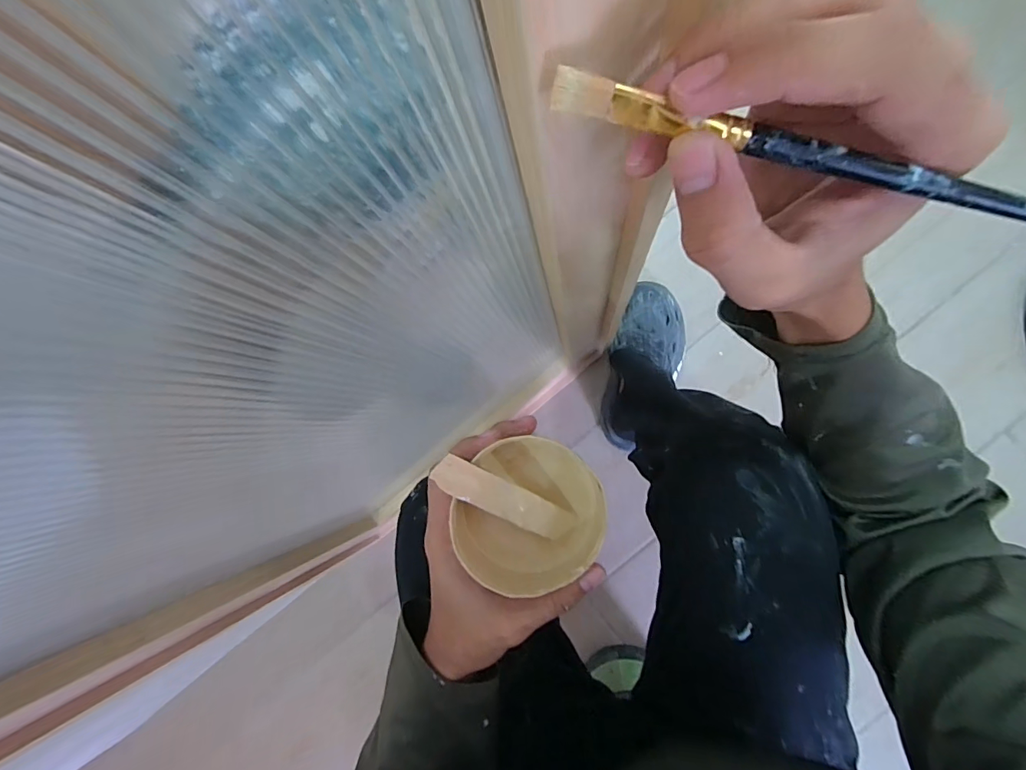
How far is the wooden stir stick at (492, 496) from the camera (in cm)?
26.3
